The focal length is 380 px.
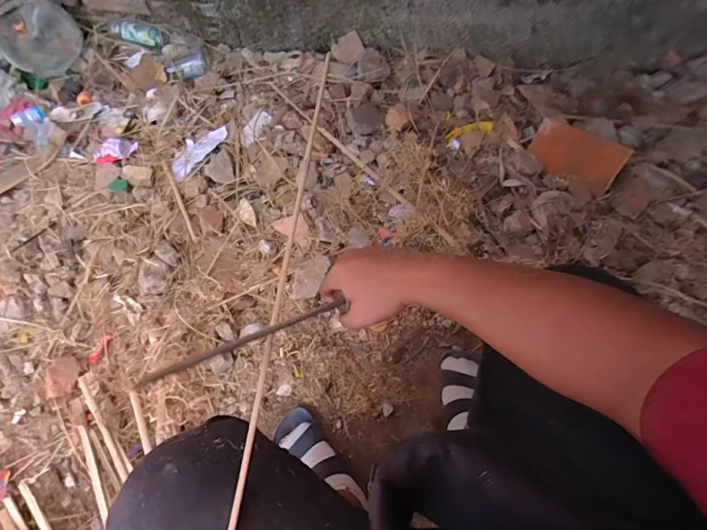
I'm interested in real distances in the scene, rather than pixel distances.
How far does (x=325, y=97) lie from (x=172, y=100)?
42.1 centimetres

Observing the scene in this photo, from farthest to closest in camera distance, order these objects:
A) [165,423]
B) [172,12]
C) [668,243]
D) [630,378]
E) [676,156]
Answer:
[172,12]
[676,156]
[668,243]
[165,423]
[630,378]

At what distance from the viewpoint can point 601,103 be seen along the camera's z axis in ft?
3.54

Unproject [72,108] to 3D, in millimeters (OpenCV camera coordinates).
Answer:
(-804, -447, 1090)

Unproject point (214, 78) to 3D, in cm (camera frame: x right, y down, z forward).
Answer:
(-40.9, -54.8, 111.9)

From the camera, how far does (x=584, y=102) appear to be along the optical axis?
1088 mm

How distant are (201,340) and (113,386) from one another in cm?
19.8

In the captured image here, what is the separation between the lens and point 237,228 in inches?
35.32

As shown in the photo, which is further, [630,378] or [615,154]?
[615,154]

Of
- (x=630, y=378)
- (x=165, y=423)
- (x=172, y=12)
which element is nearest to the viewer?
(x=630, y=378)

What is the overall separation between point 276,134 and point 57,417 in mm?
792

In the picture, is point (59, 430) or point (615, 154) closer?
point (59, 430)

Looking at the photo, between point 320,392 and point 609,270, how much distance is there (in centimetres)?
69.5

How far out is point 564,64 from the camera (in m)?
1.12

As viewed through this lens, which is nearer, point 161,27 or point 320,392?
point 320,392

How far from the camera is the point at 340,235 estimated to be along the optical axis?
0.86m

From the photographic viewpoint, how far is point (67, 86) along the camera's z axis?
1117 mm

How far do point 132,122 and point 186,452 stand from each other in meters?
0.99

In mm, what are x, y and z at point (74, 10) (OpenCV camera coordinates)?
(-855, -779, 1169)

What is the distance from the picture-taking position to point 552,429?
37.3 cm

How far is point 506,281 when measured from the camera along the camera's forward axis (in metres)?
0.35

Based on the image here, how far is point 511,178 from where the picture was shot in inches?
35.20

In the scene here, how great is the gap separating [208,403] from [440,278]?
23.70 inches
